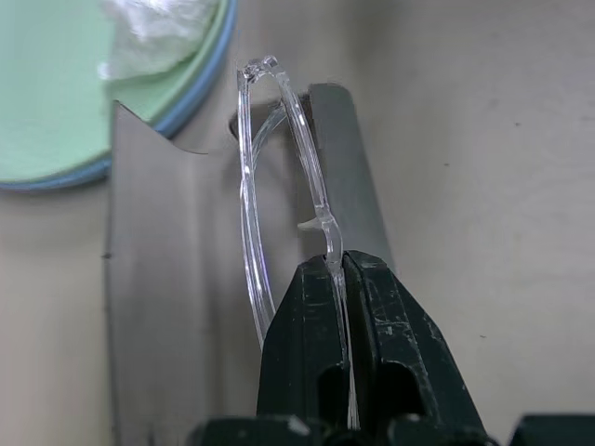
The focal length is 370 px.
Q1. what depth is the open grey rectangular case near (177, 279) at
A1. Looks like 15.1 centimetres.

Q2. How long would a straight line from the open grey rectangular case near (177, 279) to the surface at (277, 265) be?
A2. Just about 4.2 centimetres.

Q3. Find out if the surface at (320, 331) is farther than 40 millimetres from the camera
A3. yes

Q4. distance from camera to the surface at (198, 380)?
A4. Around 14.5 centimetres.

